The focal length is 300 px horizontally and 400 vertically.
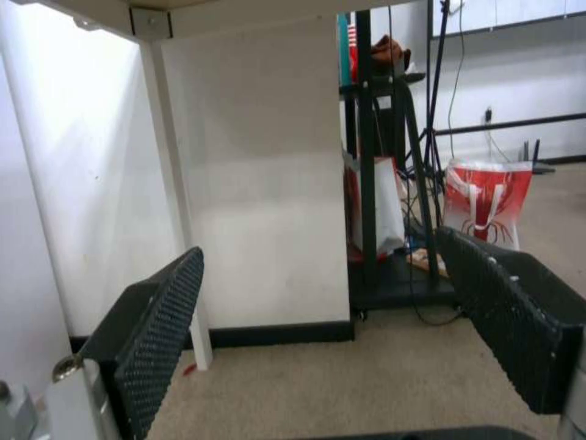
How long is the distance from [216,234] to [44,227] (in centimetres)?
56.3

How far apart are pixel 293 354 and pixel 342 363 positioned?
150 mm

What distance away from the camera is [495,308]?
93mm

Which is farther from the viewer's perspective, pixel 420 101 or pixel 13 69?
pixel 420 101

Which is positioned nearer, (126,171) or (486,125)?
(126,171)

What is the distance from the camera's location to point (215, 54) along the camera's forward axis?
2.571 feet

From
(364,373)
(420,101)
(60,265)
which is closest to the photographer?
(364,373)

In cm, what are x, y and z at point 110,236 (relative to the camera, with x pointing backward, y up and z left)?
(-92.2, -2.4, 58.0)

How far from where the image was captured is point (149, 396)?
0.265 ft

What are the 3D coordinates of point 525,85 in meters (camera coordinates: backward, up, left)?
(-2.691, 0.972, -2.104)

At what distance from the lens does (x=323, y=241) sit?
87.1 cm

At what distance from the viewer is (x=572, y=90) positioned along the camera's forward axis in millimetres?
2673

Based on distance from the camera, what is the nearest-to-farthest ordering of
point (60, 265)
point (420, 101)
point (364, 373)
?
point (364, 373) < point (60, 265) < point (420, 101)

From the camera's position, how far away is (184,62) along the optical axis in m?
0.795

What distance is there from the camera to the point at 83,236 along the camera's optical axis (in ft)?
3.042

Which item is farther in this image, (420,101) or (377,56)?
(420,101)

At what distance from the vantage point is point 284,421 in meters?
0.713

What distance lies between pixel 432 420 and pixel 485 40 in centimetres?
288.2

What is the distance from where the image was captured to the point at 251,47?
2.538ft

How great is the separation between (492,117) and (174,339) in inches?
132.80

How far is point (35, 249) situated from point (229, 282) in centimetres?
58.1

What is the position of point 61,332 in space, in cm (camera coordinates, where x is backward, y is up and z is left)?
(-95.3, -25.7, 76.3)

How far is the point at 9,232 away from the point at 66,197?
6.03 inches
